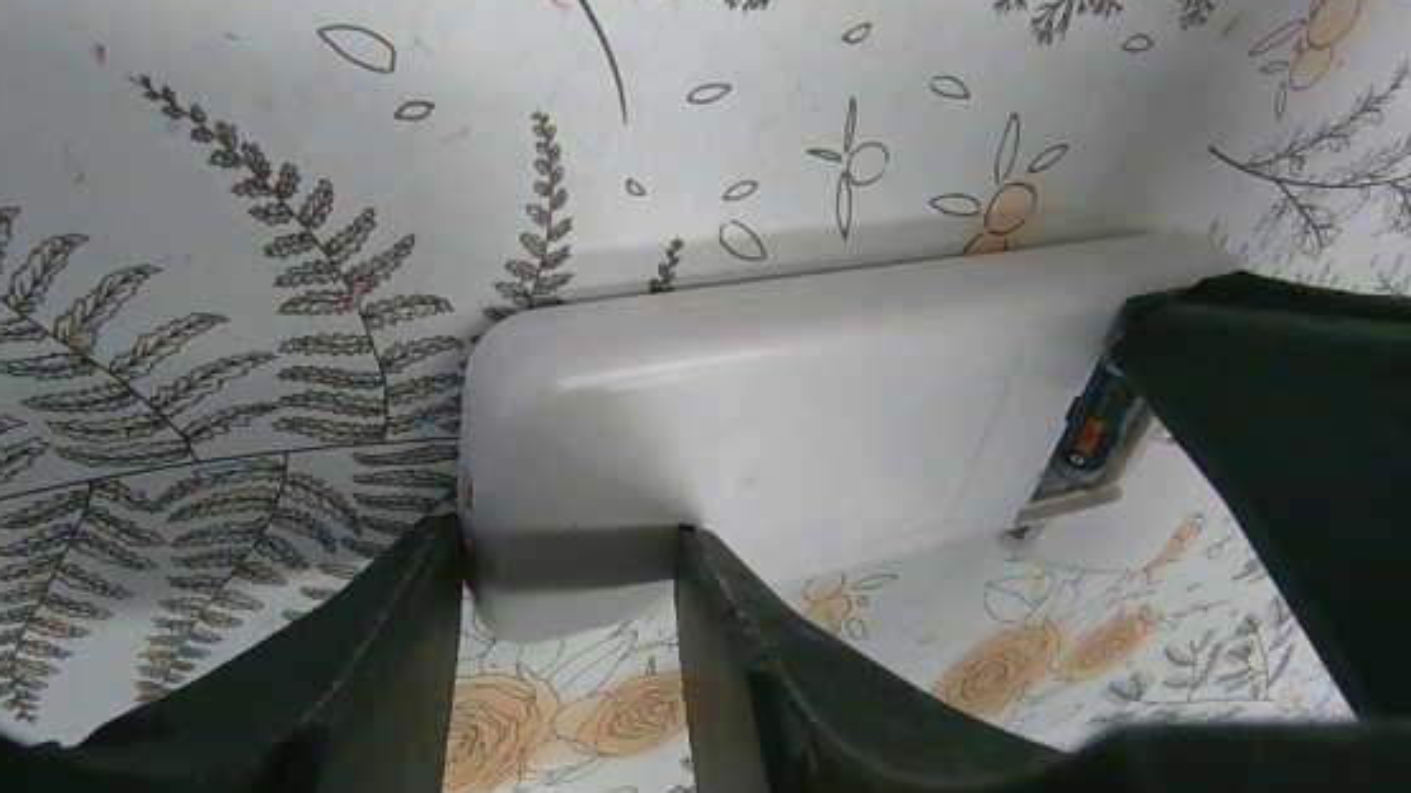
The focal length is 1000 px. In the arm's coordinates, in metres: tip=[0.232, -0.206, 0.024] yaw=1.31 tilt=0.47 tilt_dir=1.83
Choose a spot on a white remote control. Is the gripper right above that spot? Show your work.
White remote control: at (802, 415)
Going straight down, the gripper lands at: (568, 546)
Offset right in the image ≈ 0.033 m
Offset up in the image ≈ 0.020 m
Image right, in the arm's axes = (cos(yaw), sin(yaw)) = (cos(1.31), sin(1.31)) = (0.258, 0.966)
Image up, in the arm's axes = (-sin(yaw), cos(yaw)) = (-0.966, 0.258)
Move = offset right × image right + offset up × image up = 0.033 × (0.258, 0.966) + 0.020 × (-0.966, 0.258) = (-0.011, 0.037) m
Target = tip + move = (0.232, -0.206) + (-0.011, 0.037) = (0.221, -0.169) m
Length of the move = √((-0.011)² + 0.037²) = 0.039 m
Lined up (within 0.02 m)? 0.039 ≥ 0.02, so no
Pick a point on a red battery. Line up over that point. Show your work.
Red battery: at (1086, 430)
Going straight down, the gripper lands at: (568, 546)
Offset right in the image ≈ 0.097 m
Offset up in the image ≈ -0.003 m
Image right, in the arm's axes = (cos(yaw), sin(yaw)) = (cos(1.31), sin(1.31)) = (0.258, 0.966)
Image up, in the arm's axes = (-sin(yaw), cos(yaw)) = (-0.966, 0.258)
Move = offset right × image right + offset up × image up = 0.097 × (0.258, 0.966) + (-0.003) × (-0.966, 0.258) = (0.028, 0.093) m
Target = tip + move = (0.232, -0.206) + (0.028, 0.093) = (0.260, -0.113) m
Length of the move = √(0.028² + 0.093²) = 0.097 m
Already lined up (within 0.02 m)? 0.097 ≥ 0.02, so no
